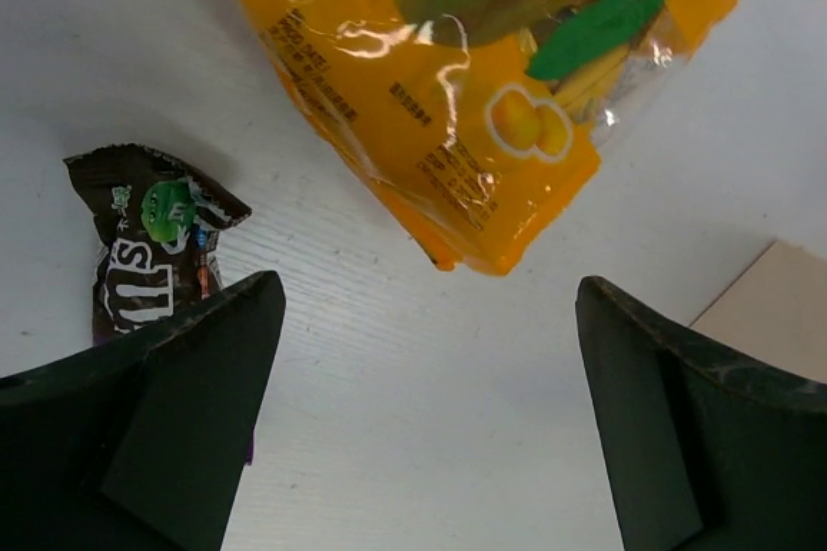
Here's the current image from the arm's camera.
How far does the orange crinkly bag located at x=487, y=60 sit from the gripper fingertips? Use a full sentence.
Right now, the orange crinkly bag located at x=487, y=60 is 6.8 centimeters from the gripper tips.
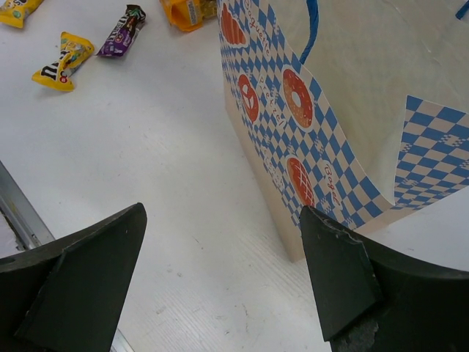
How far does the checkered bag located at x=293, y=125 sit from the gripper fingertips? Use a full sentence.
Right now, the checkered bag located at x=293, y=125 is 12.0 centimeters from the gripper tips.
